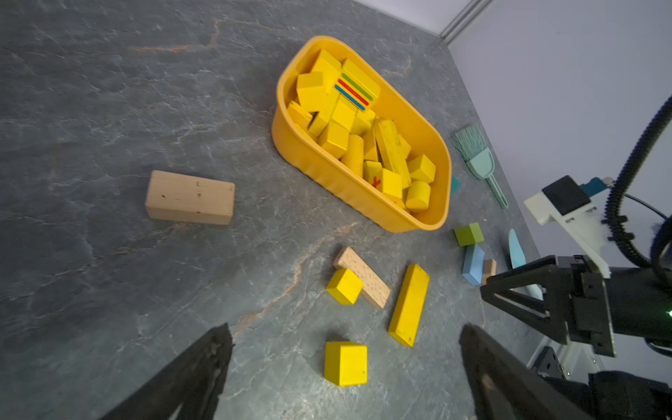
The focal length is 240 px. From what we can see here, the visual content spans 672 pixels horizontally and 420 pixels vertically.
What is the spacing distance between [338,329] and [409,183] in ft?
0.646

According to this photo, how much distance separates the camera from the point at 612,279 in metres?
0.199

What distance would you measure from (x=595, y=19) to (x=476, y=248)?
1.691 ft

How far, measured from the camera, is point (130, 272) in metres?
0.180

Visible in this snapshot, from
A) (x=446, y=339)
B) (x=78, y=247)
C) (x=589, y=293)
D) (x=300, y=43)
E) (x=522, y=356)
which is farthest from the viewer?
(x=522, y=356)

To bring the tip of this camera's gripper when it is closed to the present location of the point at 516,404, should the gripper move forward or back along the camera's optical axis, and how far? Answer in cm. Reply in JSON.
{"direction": "back", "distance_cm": 3.0}

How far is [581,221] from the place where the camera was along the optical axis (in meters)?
0.213

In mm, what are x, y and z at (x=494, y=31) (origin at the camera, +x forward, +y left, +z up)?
(599, -396, 417)

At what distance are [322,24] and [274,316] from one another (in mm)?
424

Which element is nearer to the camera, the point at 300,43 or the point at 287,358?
the point at 287,358

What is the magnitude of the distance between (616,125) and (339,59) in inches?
22.63

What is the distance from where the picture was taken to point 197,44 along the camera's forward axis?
26.6 cm

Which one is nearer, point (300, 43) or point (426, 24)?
point (300, 43)

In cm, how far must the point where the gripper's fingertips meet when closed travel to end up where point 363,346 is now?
15.4

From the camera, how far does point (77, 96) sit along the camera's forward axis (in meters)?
0.196

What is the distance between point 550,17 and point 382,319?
712 mm

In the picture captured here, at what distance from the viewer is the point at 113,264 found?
0.177 meters

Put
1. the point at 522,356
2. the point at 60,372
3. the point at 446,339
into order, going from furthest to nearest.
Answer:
the point at 522,356 → the point at 446,339 → the point at 60,372

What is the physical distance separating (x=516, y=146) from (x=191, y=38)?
2.242ft

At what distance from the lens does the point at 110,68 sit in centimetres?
21.5

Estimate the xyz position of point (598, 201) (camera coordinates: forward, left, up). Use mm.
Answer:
(213, -235, 4)

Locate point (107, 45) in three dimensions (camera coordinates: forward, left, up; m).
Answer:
(0.219, 0.215, 0.141)

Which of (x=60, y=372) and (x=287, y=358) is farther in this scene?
(x=287, y=358)

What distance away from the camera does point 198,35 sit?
0.886 ft

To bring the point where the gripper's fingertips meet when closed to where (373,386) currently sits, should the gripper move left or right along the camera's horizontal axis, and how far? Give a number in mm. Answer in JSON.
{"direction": "right", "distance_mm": 37}

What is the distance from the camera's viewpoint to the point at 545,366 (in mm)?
417

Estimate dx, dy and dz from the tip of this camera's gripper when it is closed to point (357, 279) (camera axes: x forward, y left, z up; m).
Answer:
(0.157, -0.020, -0.022)
